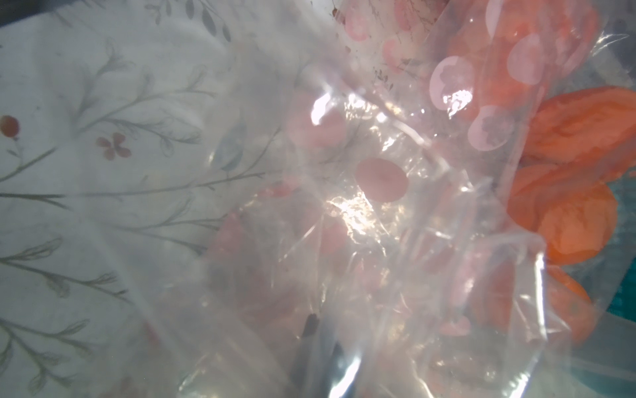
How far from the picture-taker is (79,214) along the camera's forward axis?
0.315 feet

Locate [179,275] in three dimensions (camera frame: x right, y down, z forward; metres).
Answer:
(-0.067, 0.035, 0.109)

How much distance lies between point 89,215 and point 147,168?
29 mm

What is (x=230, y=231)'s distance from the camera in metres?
0.119

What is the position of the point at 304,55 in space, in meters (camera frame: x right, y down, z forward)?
(-0.009, -0.088, 0.146)

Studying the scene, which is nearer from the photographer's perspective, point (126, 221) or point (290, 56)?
point (126, 221)

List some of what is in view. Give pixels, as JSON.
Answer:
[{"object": "bag", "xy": [344, 207]}]

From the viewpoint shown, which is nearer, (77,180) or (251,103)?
(77,180)

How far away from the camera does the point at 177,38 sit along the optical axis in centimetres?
11.7

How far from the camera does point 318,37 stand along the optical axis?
0.496 ft

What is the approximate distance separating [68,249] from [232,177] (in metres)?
0.072

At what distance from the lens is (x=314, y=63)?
0.148m

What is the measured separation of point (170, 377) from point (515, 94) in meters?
0.240

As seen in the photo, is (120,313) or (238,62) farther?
(238,62)

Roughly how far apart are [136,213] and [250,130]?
6.7 cm

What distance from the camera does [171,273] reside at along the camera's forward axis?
0.352ft

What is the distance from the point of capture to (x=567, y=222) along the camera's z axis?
0.501 ft

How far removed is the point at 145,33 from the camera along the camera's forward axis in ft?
0.365
